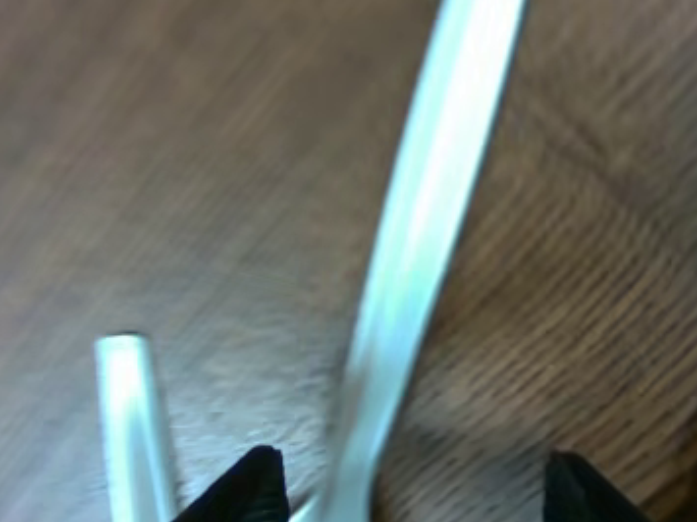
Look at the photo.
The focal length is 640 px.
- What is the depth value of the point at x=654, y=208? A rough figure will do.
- approx. 9 centimeters
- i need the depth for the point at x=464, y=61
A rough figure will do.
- approx. 9 centimeters
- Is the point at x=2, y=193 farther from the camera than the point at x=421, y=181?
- yes
